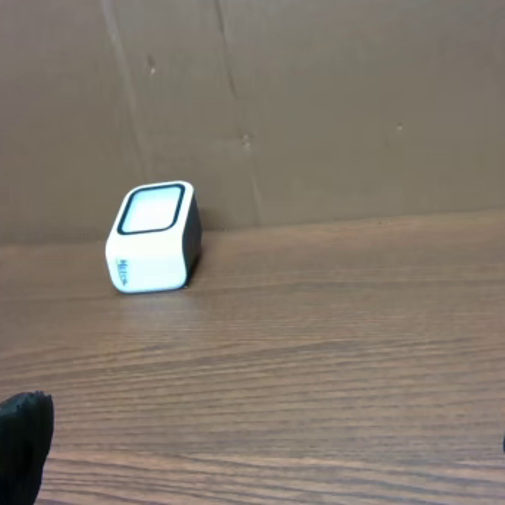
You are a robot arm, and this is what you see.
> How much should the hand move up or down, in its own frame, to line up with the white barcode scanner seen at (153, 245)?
14.1 centimetres down
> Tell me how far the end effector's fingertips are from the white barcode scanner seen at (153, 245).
43.6 centimetres
